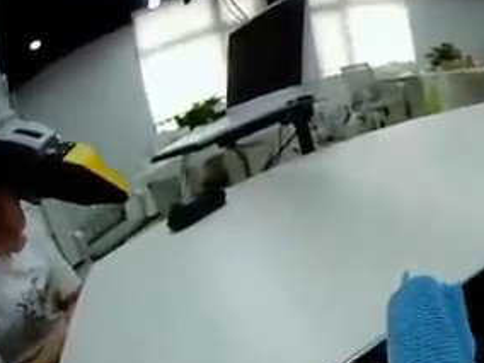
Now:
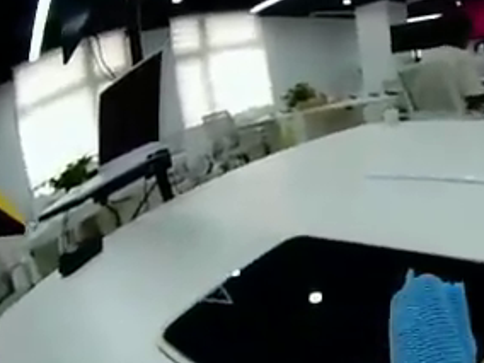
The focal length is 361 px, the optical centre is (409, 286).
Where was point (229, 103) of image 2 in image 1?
[369, 56]
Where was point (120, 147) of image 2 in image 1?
[252, 90]
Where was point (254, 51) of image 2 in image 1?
[395, 8]
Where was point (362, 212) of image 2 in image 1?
out of view
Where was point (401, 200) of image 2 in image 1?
out of view
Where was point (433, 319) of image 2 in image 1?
moved
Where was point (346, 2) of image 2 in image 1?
out of view
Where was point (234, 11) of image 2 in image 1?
out of view
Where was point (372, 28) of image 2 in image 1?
out of view
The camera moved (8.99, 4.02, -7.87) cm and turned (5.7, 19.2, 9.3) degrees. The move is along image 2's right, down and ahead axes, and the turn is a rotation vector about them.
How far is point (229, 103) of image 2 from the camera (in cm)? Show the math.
Same point in image 1: (369, 56)
Lens distortion: too large to triangulate
Depth by eye ≈ 419.4 cm
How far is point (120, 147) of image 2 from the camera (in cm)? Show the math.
Same point in image 1: (252, 90)
Lens distortion: too large to triangulate
Depth by eye ≈ 63.9 cm
